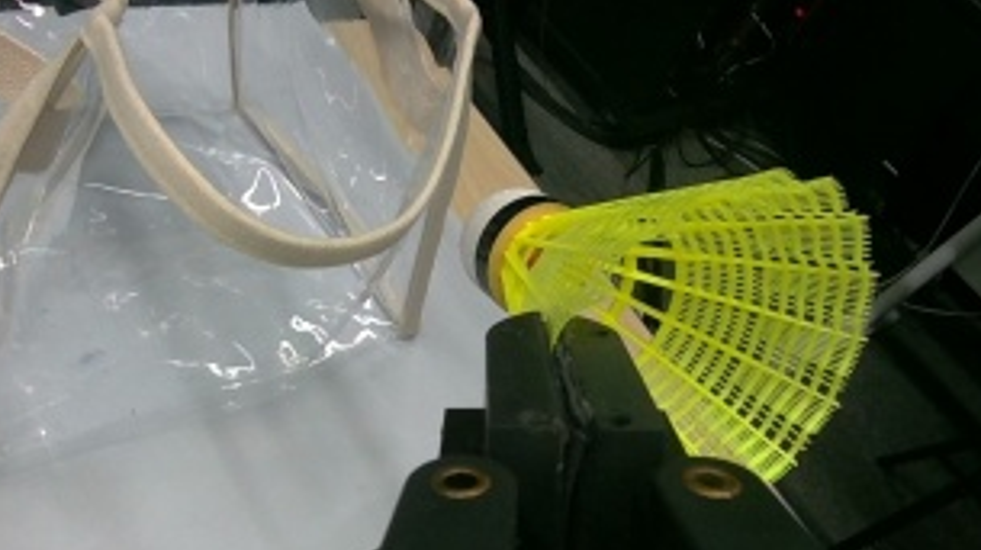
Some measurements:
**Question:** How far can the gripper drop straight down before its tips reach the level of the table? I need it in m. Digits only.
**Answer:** 0.233

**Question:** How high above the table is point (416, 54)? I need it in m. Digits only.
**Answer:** 0.165

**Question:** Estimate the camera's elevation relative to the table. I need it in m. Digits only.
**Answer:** 0.321

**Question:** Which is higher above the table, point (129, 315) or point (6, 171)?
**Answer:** point (6, 171)

